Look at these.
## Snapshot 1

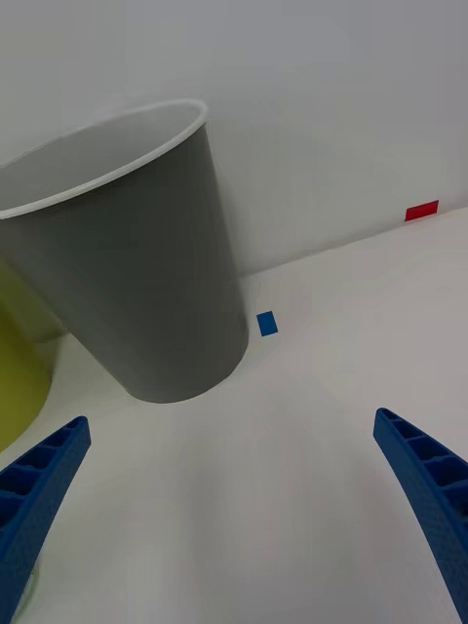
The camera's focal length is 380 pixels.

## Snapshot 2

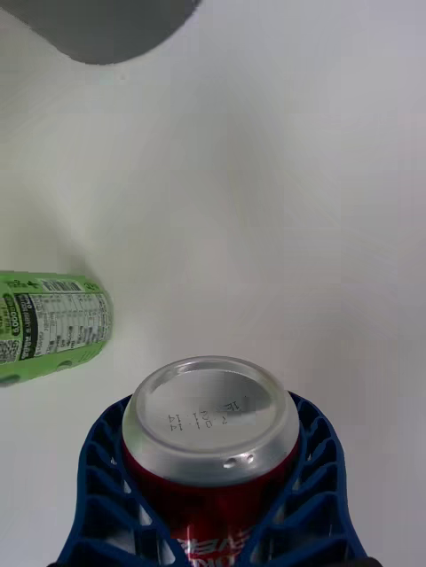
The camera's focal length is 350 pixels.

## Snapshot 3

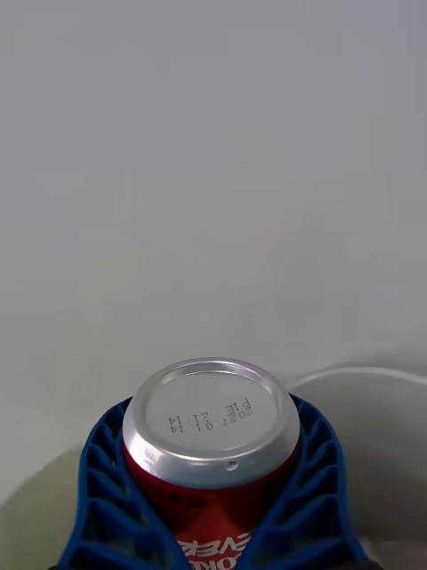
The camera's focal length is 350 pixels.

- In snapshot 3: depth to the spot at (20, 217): 11.6 inches
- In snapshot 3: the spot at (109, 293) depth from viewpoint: 12.2 inches
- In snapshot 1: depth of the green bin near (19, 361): 15.8 inches
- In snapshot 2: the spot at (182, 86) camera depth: 9.1 inches
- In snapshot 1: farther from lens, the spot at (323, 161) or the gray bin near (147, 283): the spot at (323, 161)
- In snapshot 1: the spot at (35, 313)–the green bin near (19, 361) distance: 4.4 inches
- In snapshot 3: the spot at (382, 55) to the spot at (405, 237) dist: 5.2 inches
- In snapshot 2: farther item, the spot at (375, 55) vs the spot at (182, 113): the spot at (182, 113)
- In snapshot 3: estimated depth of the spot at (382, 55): 9.7 inches
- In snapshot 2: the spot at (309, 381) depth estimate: 8.0 inches
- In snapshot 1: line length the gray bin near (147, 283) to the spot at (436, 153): 15.7 inches
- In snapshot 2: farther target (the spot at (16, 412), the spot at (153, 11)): the spot at (16, 412)
